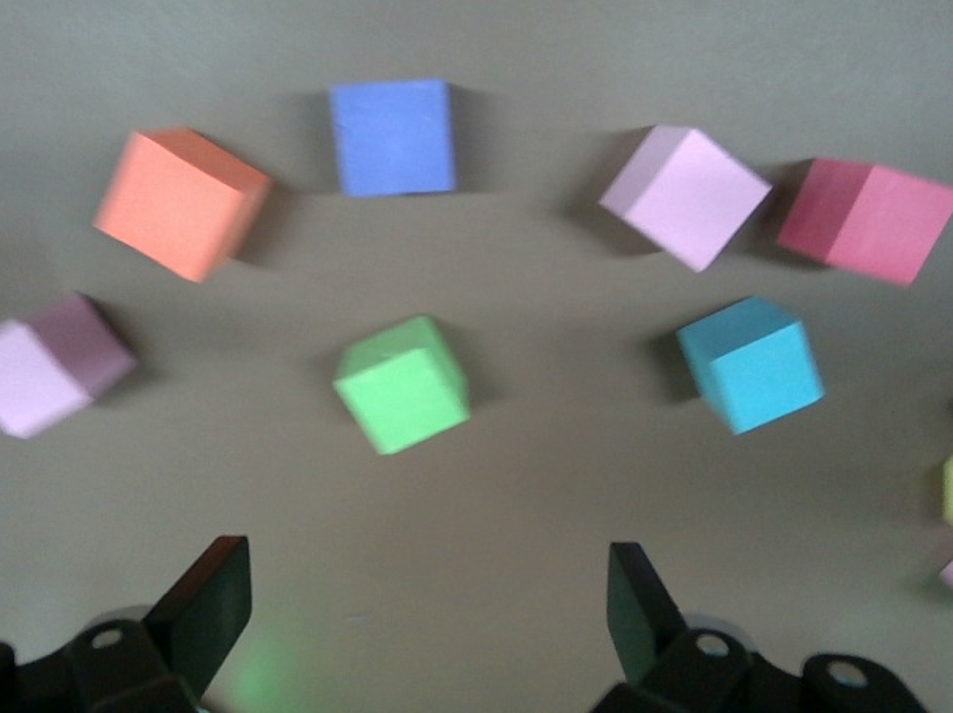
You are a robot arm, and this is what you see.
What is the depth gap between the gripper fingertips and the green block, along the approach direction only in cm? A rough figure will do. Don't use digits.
Twenty-two centimetres
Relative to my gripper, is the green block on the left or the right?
Left
